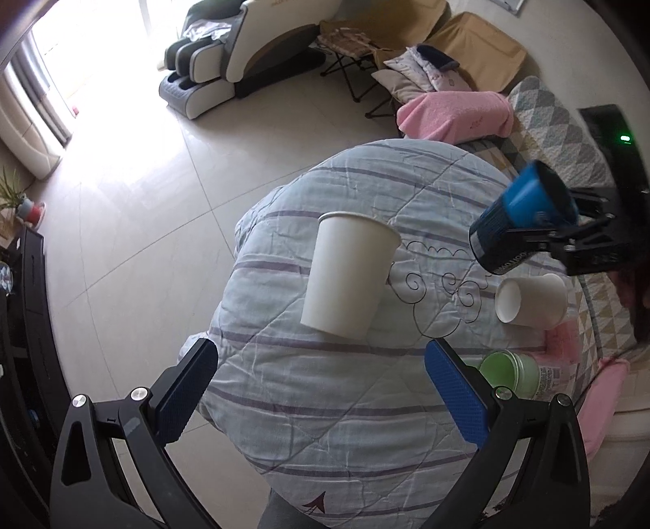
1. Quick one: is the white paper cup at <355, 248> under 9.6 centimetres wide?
Yes.
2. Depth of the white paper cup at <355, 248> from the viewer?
17.6 centimetres.
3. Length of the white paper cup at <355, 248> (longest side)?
8.7 centimetres.
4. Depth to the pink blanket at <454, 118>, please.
60.7 centimetres.
